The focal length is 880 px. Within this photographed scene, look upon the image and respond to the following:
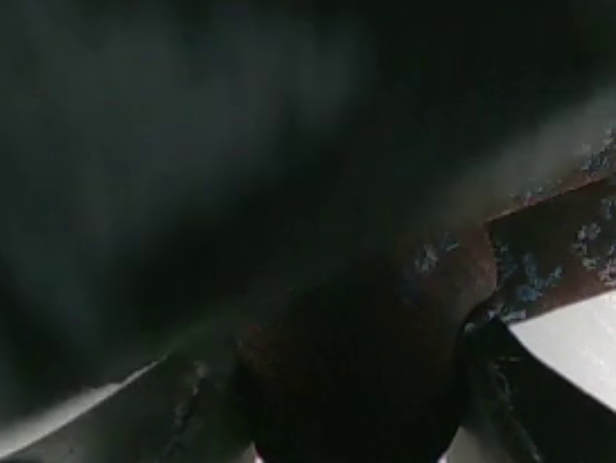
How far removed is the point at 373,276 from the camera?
0.118 metres

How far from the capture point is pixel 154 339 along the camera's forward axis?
0.124m

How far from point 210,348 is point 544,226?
0.215ft

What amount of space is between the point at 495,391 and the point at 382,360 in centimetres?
2.5

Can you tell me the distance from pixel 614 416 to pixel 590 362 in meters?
0.076

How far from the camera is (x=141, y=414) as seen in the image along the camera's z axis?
9.1cm

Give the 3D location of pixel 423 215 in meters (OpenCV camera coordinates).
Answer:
(0.015, -0.002, 0.114)

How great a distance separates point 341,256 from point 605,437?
46 mm

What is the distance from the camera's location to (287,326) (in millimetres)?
119

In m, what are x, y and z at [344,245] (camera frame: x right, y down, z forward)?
(0.005, 0.002, 0.116)

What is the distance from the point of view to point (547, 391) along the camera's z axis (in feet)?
0.307

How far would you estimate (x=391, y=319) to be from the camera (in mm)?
118

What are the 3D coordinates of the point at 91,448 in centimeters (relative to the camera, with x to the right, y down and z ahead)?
(-2.0, 2.0, 8.2)

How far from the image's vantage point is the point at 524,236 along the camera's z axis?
5.87 inches

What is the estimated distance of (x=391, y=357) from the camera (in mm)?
118

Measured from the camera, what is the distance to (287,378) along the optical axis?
120 mm
